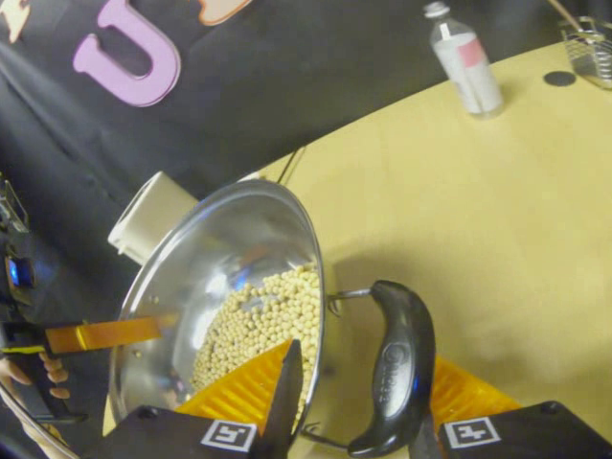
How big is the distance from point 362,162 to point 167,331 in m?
0.386

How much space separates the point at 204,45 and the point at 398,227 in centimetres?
51.6

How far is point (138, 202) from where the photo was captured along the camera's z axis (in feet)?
2.070

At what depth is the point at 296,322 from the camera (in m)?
0.213

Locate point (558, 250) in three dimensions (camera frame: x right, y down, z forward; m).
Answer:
(0.214, 0.024, 0.199)

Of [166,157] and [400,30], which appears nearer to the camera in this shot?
[400,30]

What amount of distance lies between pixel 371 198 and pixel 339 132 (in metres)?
0.263

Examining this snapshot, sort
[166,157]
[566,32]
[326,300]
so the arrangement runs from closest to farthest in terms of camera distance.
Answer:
[326,300], [566,32], [166,157]

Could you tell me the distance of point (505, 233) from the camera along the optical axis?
0.806ft

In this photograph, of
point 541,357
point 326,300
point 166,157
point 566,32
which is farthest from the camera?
point 166,157

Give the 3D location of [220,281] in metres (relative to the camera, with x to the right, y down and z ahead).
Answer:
(-0.086, 0.059, 0.298)

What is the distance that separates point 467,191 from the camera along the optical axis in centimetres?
30.6

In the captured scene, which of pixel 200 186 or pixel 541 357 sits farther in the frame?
pixel 200 186

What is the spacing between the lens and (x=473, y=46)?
273 mm

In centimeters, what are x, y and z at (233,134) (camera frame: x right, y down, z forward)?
(-16.8, -23.7, 64.8)

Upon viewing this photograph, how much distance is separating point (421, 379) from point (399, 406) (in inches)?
0.49

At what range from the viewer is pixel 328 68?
0.493 meters

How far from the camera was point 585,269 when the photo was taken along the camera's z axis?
0.172 meters

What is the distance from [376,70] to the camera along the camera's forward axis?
0.482 m

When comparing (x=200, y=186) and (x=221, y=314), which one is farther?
(x=200, y=186)

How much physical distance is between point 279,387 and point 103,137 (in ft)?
2.880

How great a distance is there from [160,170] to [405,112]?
641 mm

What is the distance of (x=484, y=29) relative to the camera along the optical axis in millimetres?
364
